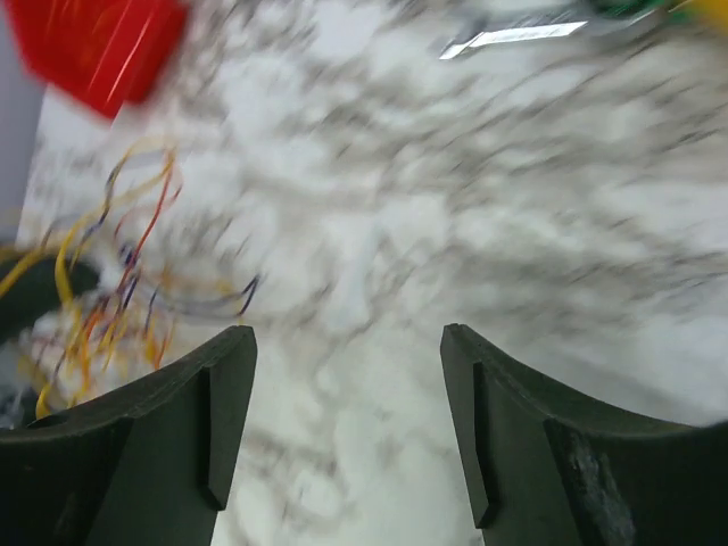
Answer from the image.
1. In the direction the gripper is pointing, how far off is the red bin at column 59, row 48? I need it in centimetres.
32.3cm.
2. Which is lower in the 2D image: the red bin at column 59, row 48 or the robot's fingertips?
The robot's fingertips.
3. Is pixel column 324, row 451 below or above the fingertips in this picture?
Below.
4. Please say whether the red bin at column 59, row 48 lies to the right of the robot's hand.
Nope.
